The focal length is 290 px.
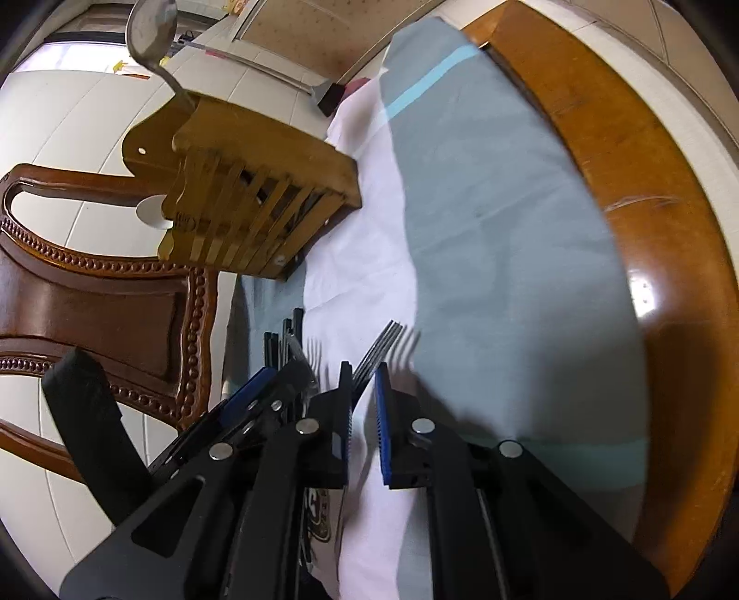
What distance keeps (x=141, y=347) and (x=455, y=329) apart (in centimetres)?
32.9

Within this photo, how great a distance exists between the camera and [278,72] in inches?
40.35

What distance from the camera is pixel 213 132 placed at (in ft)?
0.45

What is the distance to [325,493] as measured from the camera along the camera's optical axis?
0.555 feet

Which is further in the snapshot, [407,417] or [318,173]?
[318,173]

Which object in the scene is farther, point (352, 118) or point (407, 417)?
point (352, 118)

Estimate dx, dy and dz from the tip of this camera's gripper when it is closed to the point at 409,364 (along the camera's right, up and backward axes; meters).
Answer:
(0.021, 0.003, -0.013)

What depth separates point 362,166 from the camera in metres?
0.21

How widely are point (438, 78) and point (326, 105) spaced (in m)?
1.31

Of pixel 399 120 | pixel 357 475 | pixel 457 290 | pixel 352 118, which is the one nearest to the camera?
pixel 457 290

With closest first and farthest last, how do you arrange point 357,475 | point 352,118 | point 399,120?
point 357,475 → point 399,120 → point 352,118

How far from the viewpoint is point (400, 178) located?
0.17 m

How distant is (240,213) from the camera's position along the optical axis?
7.43 inches

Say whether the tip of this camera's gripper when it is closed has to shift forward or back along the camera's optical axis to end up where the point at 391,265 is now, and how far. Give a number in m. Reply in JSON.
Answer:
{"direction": "forward", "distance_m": 0.038}

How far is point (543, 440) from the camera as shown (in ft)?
0.26

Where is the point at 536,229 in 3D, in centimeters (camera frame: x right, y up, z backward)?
(7.0, 2.8, -9.9)

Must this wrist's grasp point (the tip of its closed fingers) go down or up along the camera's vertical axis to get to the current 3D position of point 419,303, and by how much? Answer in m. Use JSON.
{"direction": "up", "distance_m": 0.034}

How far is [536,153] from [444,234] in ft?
0.21

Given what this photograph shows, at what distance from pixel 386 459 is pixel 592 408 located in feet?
0.23

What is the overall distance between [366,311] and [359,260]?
0.04 meters

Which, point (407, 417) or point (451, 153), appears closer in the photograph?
point (407, 417)

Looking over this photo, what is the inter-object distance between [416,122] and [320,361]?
186 mm

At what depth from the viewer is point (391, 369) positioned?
150mm

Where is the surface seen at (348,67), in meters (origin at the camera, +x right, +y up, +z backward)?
(-0.104, 1.393, -1.283)

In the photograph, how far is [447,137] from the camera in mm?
142

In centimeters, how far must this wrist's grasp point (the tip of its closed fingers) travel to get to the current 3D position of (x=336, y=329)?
7.7

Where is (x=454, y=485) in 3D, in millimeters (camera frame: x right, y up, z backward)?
(22, -45, -56)
